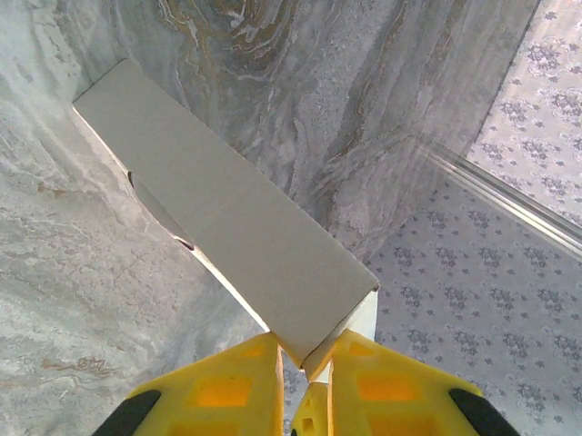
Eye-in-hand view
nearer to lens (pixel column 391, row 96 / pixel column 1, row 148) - pixel column 1, row 148
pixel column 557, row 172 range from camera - 65.0 cm
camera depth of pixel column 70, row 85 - 13.1 cm
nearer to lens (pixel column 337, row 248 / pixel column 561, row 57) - pixel column 337, row 248
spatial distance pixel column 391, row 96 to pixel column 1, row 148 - 28.9 cm
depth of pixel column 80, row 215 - 16.8 cm
